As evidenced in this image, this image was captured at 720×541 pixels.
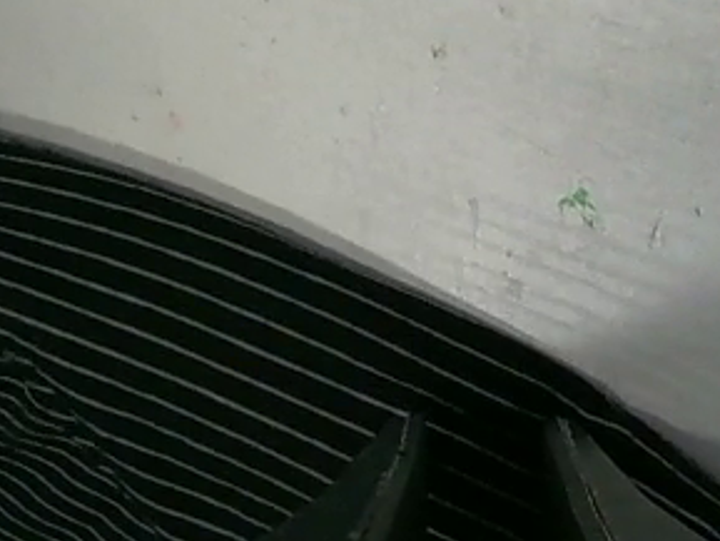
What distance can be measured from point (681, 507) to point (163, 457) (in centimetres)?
10.3

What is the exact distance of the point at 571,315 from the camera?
0.474 feet

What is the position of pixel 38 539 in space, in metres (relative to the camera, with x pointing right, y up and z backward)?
(-0.070, -0.059, -0.227)

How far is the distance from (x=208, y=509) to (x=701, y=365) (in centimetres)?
10.1

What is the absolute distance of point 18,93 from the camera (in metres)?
0.22

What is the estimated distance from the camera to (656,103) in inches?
5.10

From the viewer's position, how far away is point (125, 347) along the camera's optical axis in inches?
7.71

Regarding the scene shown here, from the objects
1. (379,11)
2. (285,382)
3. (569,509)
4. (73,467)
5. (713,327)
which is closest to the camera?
(569,509)

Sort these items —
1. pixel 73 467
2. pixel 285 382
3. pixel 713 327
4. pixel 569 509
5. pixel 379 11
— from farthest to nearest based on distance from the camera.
1. pixel 73 467
2. pixel 285 382
3. pixel 379 11
4. pixel 713 327
5. pixel 569 509

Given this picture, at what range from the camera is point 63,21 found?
20.3 centimetres

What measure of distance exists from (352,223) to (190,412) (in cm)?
5.1

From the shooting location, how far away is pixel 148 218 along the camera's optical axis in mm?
190

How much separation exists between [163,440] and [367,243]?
61 millimetres

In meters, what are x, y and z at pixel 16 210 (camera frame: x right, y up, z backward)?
(-0.069, 0.012, -0.210)

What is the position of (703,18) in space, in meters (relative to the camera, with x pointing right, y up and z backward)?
(0.045, 0.033, -0.123)

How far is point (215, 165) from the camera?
18.5 centimetres

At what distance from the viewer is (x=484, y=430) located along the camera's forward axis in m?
0.15

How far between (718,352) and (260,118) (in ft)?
0.29

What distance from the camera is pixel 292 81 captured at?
0.17 metres

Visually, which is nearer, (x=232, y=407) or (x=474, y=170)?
(x=474, y=170)

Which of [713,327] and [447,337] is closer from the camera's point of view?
[713,327]

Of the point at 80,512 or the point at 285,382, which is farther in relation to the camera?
the point at 80,512

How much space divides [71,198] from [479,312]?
9.1 cm
